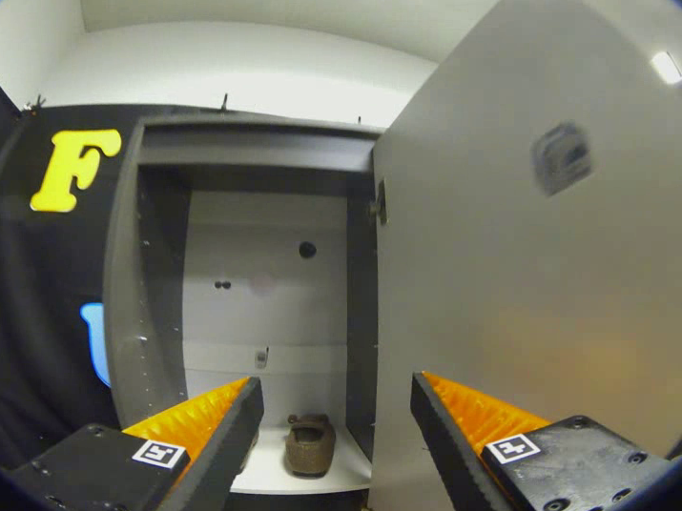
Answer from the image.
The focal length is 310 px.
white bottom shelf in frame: yes
